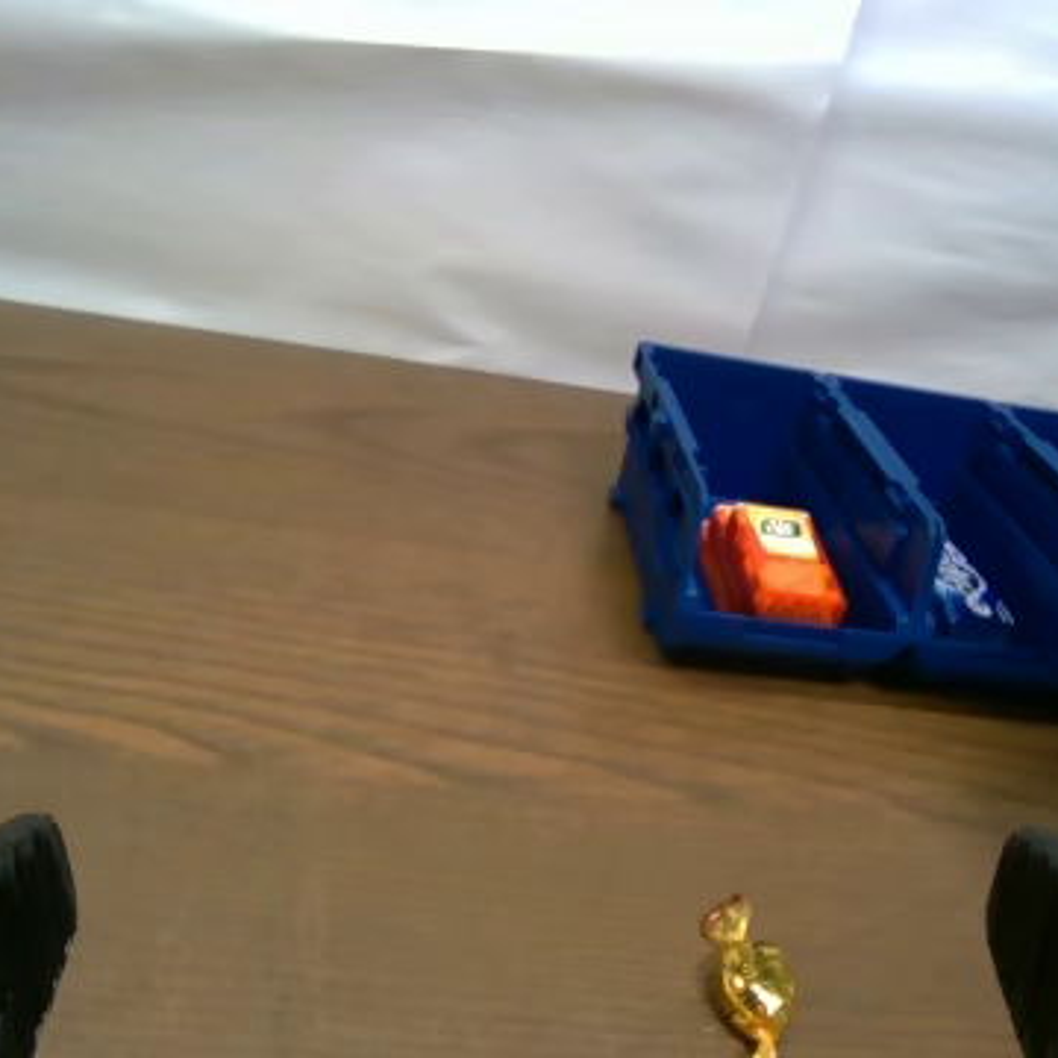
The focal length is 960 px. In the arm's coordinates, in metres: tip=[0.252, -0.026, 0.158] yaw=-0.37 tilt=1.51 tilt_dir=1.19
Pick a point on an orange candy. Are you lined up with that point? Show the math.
Orange candy: at (774, 565)
Spot straight below the gripper: below the image
Gap right in the image ≈ 0.114 m
Gap up in the image ≈ 0.273 m
Image right, in the arm's axes = (cos(yaw), sin(yaw)) = (cos(-0.37), sin(-0.37)) = (0.932, -0.362)
Image up, in the arm's axes = (-sin(yaw), cos(yaw)) = (0.362, 0.932)
Move = gap right × image right + gap up × image up = 0.114 × (0.932, -0.362) + 0.273 × (0.362, 0.932) = (0.205, 0.213) m
Target = tip + move = (0.252, -0.026) + (0.205, 0.213) = (0.457, 0.187) m
Distance to move = √(0.205² + 0.213²) = 0.296 m
Lined up (within 0.02 m)? 0.296 ≥ 0.02, so no
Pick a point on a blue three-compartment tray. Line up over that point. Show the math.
Blue three-compartment tray: at (665, 530)
Spot straight below the gripper: below the image
Gap right in the image ≈ 0.071 m
Gap up in the image ≈ 0.295 m
Image right, in the arm's axes = (cos(yaw), sin(yaw)) = (cos(-0.37), sin(-0.37)) = (0.932, -0.362)
Image up, in the arm's axes = (-sin(yaw), cos(yaw)) = (0.362, 0.932)
Move = gap right × image right + gap up × image up = 0.071 × (0.932, -0.362) + 0.295 × (0.362, 0.932) = (0.173, 0.249) m
Target = tip + move = (0.252, -0.026) + (0.173, 0.249) = (0.425, 0.223) m
Distance to move = √(0.173² + 0.249²) = 0.303 m
Lined up to begin with (within 0.02 m)? 0.303 ≥ 0.02, so no
